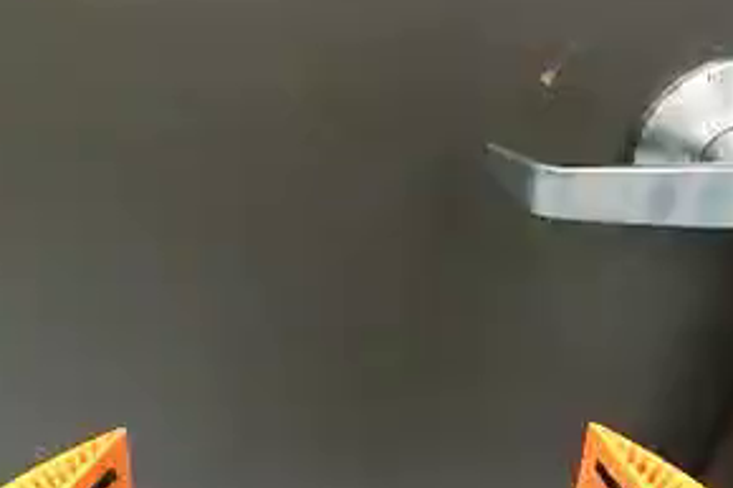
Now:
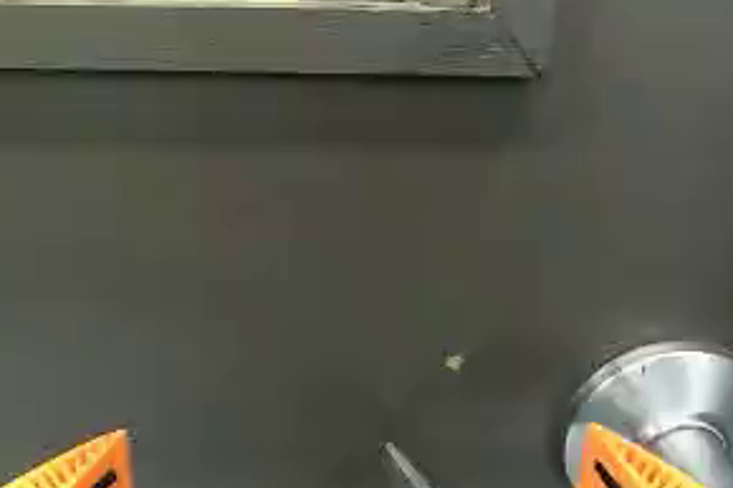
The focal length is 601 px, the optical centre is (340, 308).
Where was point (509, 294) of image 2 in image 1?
[599, 9]
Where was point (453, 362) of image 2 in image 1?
[547, 77]
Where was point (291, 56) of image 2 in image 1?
out of view
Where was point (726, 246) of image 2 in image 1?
out of view
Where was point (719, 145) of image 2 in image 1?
out of view
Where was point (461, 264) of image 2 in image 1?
out of view
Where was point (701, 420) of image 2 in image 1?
out of view
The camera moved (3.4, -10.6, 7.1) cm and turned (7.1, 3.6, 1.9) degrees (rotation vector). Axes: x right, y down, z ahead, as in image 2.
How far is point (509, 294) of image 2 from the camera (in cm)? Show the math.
Same point in image 1: (599, 9)
Lens distortion: small
Without the rotation = (599, 9) rotated by (-7.1, -3.6, -1.9) degrees = (535, 96)
Disparity in y = 96 - 294 = -198 px
Pixels from centre = 96 - 308 = -212 px
Depth = (focal length * move down - pixels from centre * move ahead) / disparity = (601 * (-10.6) - (-212) * 7.1) / (-198) = (-6370.6 - (-1505.2)) / (-198) = -4865.4 / (-198) = 24.6 cm
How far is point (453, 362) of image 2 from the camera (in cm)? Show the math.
Same point in image 1: (547, 77)
Lens distortion: small
Without the rotation = (547, 77) rotated by (-7.1, -3.6, -1.9) degrees = (492, 157)
Disparity in y = 157 - 362 = -205 px
Pixels from centre = 157 - 308 = -151 px
Depth = (focal length * move down - pixels from centre * move ahead) / disparity = (601 * (-10.6) - (-151) * 7.1) / (-205) = (-6370.6 - (-1072.1)) / (-205) = -5298.5 / (-205) = 25.8 cm
